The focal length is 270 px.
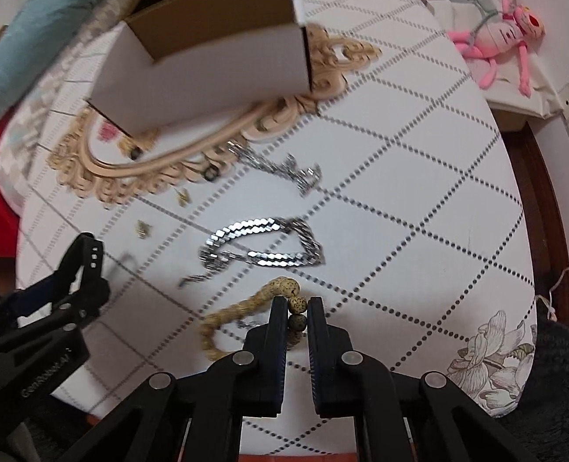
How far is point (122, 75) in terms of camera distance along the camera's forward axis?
0.192m

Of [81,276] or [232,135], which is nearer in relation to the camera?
[81,276]

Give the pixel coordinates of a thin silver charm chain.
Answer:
(285,168)

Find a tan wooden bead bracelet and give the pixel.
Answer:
(246, 306)

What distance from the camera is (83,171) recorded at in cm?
22.6

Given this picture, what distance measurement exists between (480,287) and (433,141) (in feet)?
0.369

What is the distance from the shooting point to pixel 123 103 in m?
0.172

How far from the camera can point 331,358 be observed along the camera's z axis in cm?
7.5

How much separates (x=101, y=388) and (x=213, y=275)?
0.544ft

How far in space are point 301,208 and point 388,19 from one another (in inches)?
9.36

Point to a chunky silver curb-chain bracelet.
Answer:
(264, 245)

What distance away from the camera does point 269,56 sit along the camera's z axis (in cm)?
15.5

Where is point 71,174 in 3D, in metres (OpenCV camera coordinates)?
(-0.240, -0.064, 0.230)

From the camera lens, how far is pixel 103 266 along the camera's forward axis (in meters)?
0.197

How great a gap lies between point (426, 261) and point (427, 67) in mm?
177

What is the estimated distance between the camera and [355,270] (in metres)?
0.165

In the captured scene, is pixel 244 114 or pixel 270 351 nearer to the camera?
pixel 270 351

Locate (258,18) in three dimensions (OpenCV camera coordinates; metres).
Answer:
(-0.029, -0.218, 0.214)

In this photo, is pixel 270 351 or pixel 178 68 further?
pixel 178 68

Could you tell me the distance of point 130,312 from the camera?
0.604 feet
